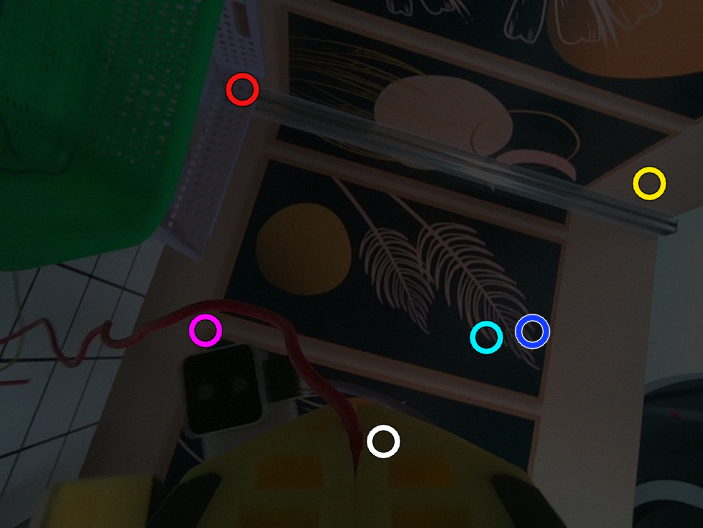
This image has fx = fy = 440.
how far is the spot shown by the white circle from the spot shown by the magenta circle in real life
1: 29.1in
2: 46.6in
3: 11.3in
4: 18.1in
1
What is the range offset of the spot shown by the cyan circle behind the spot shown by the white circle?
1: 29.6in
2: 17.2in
1
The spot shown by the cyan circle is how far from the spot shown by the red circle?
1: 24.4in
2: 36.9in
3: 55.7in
1
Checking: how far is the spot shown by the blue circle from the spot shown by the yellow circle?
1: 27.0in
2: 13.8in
2
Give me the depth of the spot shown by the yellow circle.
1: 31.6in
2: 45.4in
1
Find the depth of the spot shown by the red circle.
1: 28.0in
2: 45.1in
1
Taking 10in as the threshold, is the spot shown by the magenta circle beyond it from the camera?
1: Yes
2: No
1
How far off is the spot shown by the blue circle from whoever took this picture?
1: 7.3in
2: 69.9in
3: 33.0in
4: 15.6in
3
